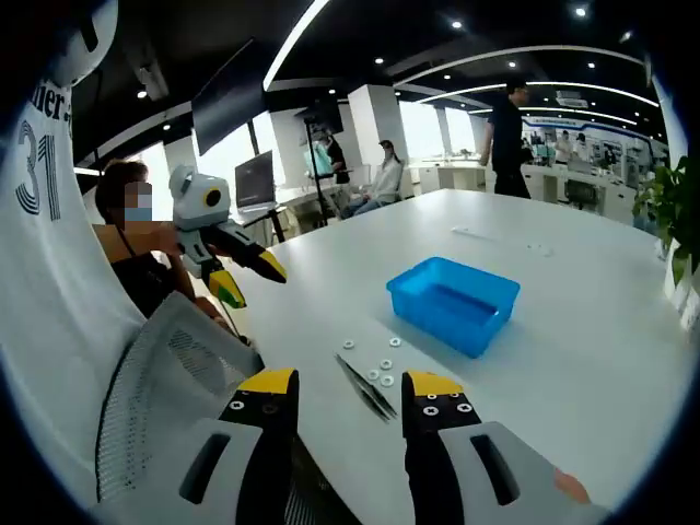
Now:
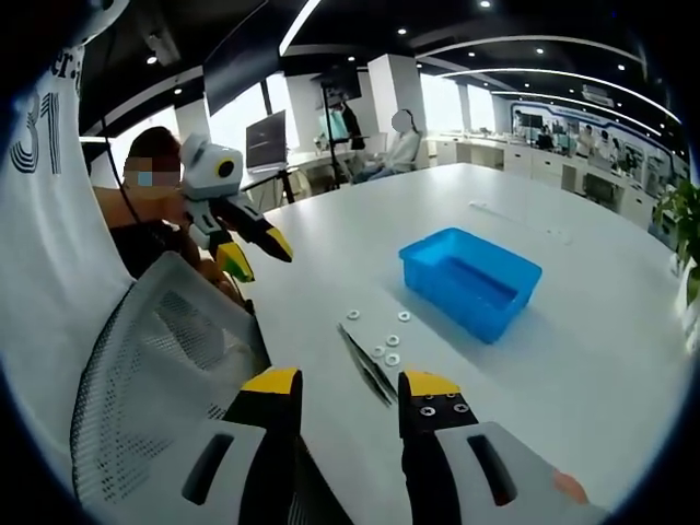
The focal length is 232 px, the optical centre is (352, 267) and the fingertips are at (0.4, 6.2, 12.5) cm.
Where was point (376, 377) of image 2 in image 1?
[374, 397]
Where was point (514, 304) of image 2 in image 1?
[495, 320]
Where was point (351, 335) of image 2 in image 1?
[348, 362]
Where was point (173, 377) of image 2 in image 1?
[186, 405]
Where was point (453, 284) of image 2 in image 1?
[438, 309]
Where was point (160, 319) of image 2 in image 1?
[170, 354]
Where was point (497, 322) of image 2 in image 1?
[480, 338]
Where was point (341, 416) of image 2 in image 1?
[344, 433]
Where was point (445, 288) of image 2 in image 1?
[431, 312]
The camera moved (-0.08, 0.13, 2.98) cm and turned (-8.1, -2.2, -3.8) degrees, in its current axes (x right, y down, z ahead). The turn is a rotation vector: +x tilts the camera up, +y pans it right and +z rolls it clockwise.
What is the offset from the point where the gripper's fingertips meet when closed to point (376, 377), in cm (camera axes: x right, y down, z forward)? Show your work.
In image 1: (374, 397)
Lens distortion: too large to triangulate
Depth ≈ 21.2 cm
Right of the camera ≈ 2.4 cm
Down from the camera ≈ 10.9 cm
From the fingertips = (right, down, depth) − fingertips = (2.4, 10.9, 21.2) − (0.4, 6.2, 12.5) = (2.0, 4.7, 8.7) cm
Would closing now pinch that exact spot? no
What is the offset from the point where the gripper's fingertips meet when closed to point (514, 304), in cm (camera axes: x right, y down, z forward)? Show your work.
In image 1: (495, 320)
Lens distortion: too large to triangulate
Depth ≈ 18.9 cm
Right of the camera ≈ 16.3 cm
Down from the camera ≈ 3.7 cm
From the fingertips = (right, down, depth) − fingertips = (16.3, 3.7, 18.9) − (0.4, 6.2, 12.5) = (15.9, -2.5, 6.4) cm
Would closing now pinch that exact spot? no
